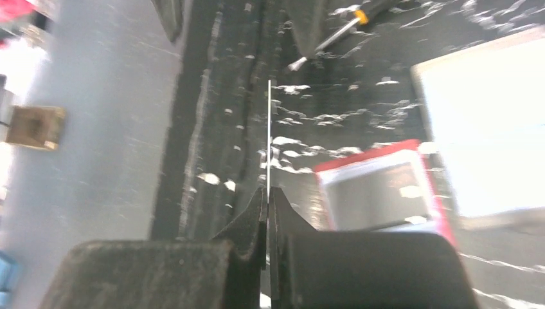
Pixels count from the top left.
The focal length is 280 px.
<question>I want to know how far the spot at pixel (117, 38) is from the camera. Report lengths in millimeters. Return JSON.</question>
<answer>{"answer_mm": 485}</answer>
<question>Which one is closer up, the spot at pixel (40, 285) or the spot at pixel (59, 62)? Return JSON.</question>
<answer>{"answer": "spot at pixel (40, 285)"}</answer>
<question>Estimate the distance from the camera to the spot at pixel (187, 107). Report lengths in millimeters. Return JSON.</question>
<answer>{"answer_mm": 392}</answer>
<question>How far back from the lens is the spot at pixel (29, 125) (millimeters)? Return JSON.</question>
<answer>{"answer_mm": 522}</answer>
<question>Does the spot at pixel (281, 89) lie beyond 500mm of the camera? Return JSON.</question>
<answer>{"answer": false}</answer>
